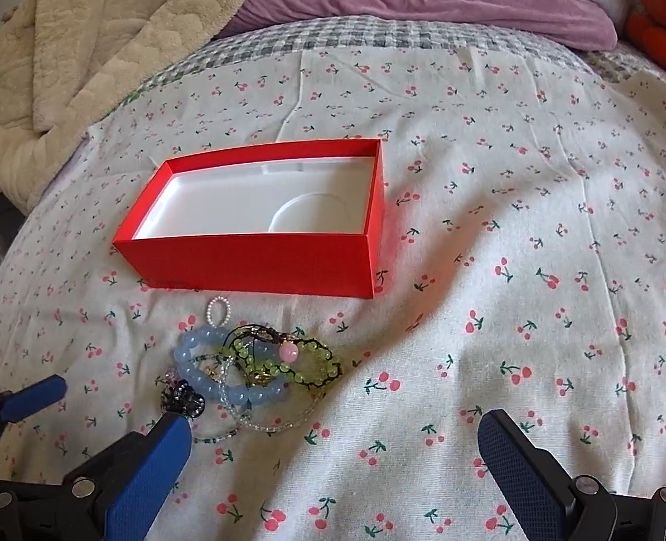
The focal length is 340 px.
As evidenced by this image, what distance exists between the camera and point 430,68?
1.150 feet

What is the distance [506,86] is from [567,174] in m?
0.159

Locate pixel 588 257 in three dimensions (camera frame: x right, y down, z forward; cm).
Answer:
(18.8, -1.7, 20.4)

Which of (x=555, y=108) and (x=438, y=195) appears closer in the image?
(x=438, y=195)

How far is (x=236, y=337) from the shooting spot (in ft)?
0.670

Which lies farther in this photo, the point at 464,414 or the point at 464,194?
the point at 464,194

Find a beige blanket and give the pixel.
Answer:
[100, 47]

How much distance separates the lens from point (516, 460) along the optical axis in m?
0.073

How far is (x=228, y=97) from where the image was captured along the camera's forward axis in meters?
0.401

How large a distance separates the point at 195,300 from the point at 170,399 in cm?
7.5

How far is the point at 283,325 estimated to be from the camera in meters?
0.213

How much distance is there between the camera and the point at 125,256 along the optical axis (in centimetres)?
21.8

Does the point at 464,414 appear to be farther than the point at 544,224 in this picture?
No

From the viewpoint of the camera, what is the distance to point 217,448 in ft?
0.559

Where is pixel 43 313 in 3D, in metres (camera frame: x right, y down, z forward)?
(-0.290, 0.031, 0.252)

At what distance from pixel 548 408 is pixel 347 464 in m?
0.115

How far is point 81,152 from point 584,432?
0.762m

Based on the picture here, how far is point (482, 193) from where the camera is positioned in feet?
0.819
